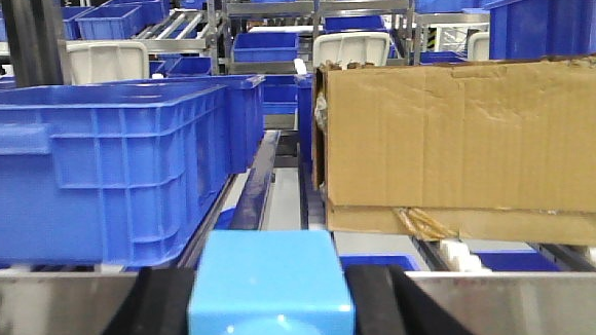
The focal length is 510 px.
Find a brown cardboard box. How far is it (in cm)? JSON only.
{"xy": [452, 151], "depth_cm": 52.6}
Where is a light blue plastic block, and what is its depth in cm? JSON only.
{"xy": [269, 285], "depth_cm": 9.7}
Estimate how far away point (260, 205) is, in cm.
64.3
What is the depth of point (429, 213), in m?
0.55
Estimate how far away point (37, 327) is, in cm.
44.4
